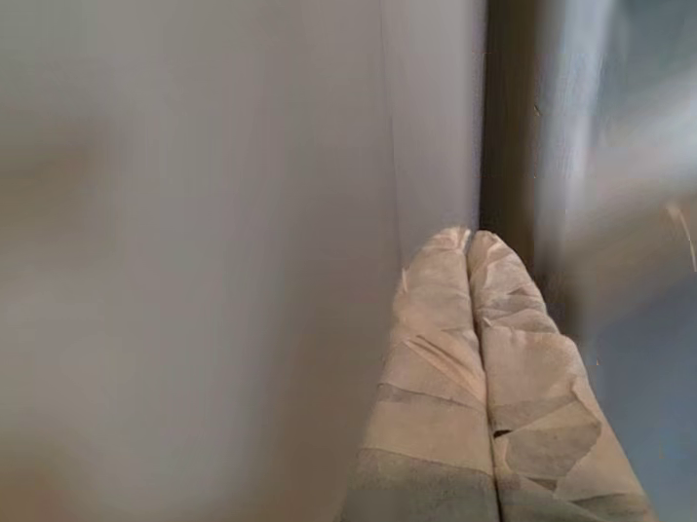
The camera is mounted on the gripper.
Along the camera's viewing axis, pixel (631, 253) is 44 centimetres out.
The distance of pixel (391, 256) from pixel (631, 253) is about 18 centimetres.
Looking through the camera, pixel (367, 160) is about 35 centimetres away.
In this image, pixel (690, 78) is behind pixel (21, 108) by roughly 24 centimetres.
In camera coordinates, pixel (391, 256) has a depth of 41 centimetres.
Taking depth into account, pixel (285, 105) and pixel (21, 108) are 11 centimetres apart.
